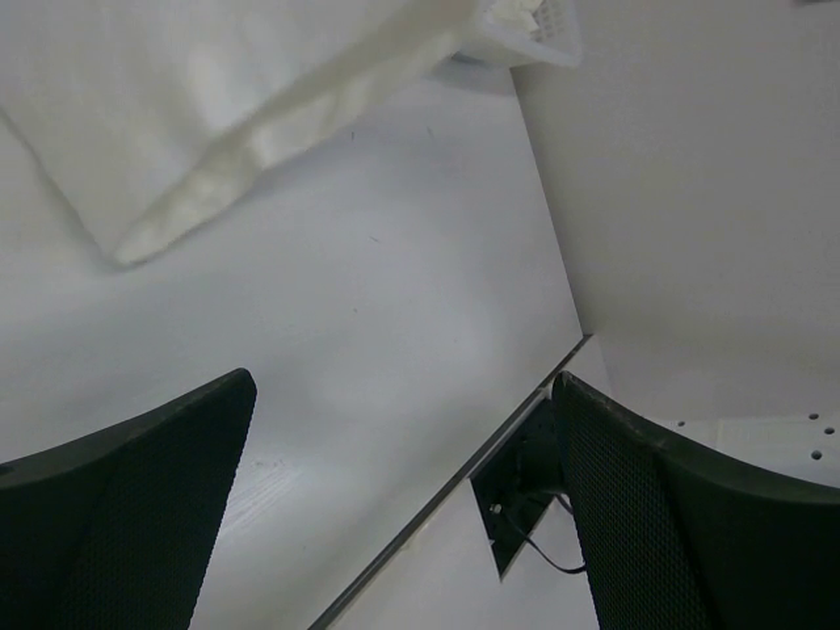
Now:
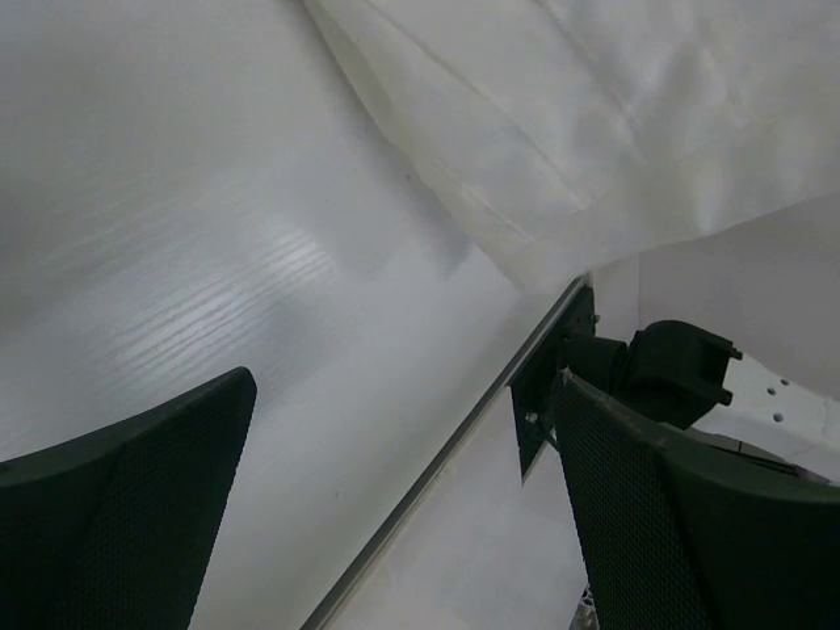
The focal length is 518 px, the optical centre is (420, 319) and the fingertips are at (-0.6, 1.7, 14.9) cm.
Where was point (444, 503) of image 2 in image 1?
[409, 577]
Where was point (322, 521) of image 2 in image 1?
[292, 569]
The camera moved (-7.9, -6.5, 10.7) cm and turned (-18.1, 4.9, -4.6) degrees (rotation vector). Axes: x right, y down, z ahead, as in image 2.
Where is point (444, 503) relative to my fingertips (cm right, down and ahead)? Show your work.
In image 1: (409, 577)
Lens distortion: small
Without the rotation = (409, 577) rotated by (18.1, -4.9, 4.6) degrees = (355, 393)
Parallax in y = 393 − 503 = -110 px
Pixels from centre = 393 − 319 = 74 px
Depth = (focal length × move down − pixels from centre × move ahead) ÷ parallax = (518 × (-6.5) − 74 × 10.7) ÷ (-110) = (-3367 − 791.8) ÷ (-110) = -4158.8 ÷ (-110) = 37.8 cm
Right of the camera = (x − centre x) × depth ÷ focal length = (444 − 420) × 37.8 ÷ 518 = 1.8 cm
Down from the camera = (y − centre y) × depth ÷ focal length = (503 − 319) × 37.8 ÷ 518 = 13.4 cm
From the fingertips = (right, down, depth) − fingertips = (1.8, 13.4, 37.8) − (-0.6, 1.7, 14.9) = (2.4, 11.7, 22.9) cm
Would closing now pinch that exact spot? no
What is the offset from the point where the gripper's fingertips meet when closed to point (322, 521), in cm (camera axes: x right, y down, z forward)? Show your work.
In image 1: (292, 569)
Lens distortion: small
Without the rotation = (292, 569) rotated by (18.1, -4.9, 4.6) degrees = (245, 381)
Parallax in y = 381 − 521 = -140 px
Pixels from centre = 381 − 319 = 62 px
Depth = (focal length × move down − pixels from centre × move ahead) ÷ parallax = (518 × (-6.5) − 62 × 10.7) ÷ (-140) = (-3367 − 663.4) ÷ (-140) = -4030.4 ÷ (-140) = 28.8 cm
Right of the camera = (x − centre x) × depth ÷ focal length = (322 − 420) × 28.8 ÷ 518 = -5.4 cm
Down from the camera = (y − centre y) × depth ÷ focal length = (521 − 319) × 28.8 ÷ 518 = 11.2 cm
From the fingertips = (right, down, depth) − fingertips = (-5.4, 11.2, 28.8) − (-0.6, 1.7, 14.9) = (-4.8, 9.5, 13.9) cm
Would closing now pinch that exact spot? no
